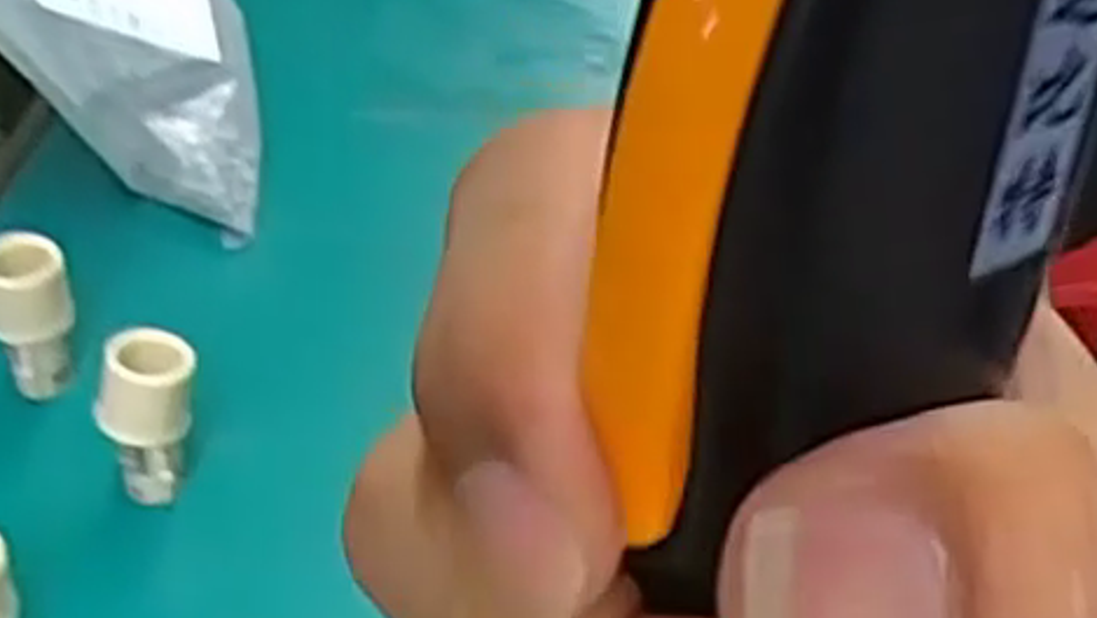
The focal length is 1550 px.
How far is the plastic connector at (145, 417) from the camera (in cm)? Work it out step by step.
Opposite edges: (160, 328), (133, 502)
Actual size ≈ 4.1 cm
Size in the image = √((160 − 133)² + (502 − 328)²) = 176 px
Depth = focal length × actual size / size in the image = 1550 × 4.1 / 176 = 36.1 cm
